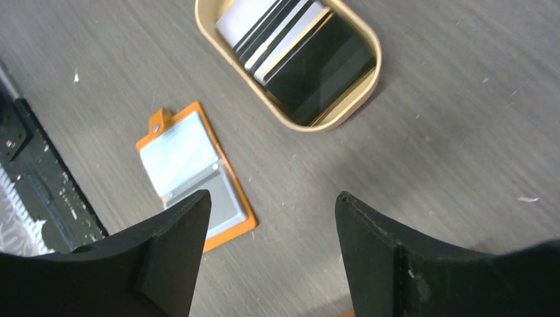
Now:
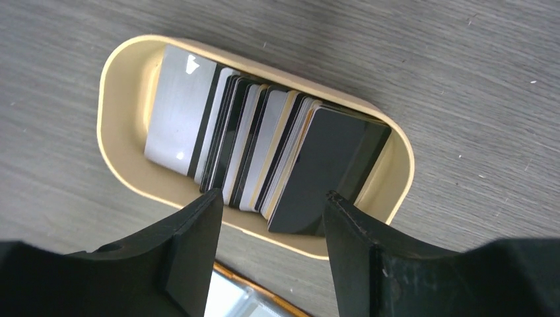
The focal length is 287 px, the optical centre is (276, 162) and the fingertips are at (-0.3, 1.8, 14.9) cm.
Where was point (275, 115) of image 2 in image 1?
[310, 17]
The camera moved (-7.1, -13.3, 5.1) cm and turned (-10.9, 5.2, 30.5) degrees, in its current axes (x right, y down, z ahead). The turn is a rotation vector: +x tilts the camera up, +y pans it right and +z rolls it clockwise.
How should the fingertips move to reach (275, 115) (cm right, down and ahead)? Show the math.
In image 1: (310, 17)
Lens distortion: small
Without the rotation = (310, 17) rotated by (10.9, -5.2, -30.5) degrees = (183, -48)
Parallax in y = -48 − 115 = -163 px
Pixels from centre = -48 − 162 = -210 px
Depth = (focal length × move down − pixels from centre × move ahead) ÷ parallax = (287 × (-13.3) − (-210) × 5.1) ÷ (-163) = (-3817.1 − (-1071)) ÷ (-163) = -2746.1 ÷ (-163) = 16.8 cm
Right of the camera = (x − centre x) × depth ÷ focal length = (275 − 276) × 16.8 ÷ 287 = -0.1 cm
Down from the camera = (y − centre y) × depth ÷ focal length = (115 − 162) × 16.8 ÷ 287 = -2.8 cm
Offset = (right, down, depth) − fingertips = (-0.1, -2.8, 16.8) − (-0.3, 1.8, 14.9) = (0.2, -4.6, 1.9) cm
Between the fingers? no
